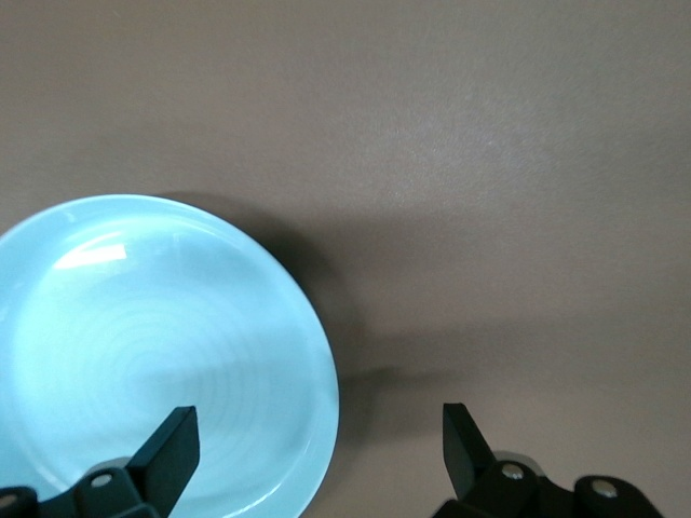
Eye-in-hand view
- how far is the plate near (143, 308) in front of gripper along the direction its pointing
Round it.
- 4 centimetres
- Aligning with the plate. Lateral correction? Vertical correction? Round it.
- Left by 9 centimetres, up by 3 centimetres
